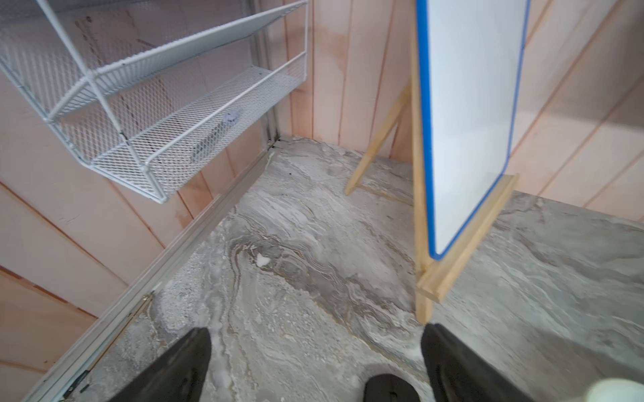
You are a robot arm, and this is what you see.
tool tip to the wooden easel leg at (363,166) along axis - 10.4 inches
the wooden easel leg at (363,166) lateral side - right
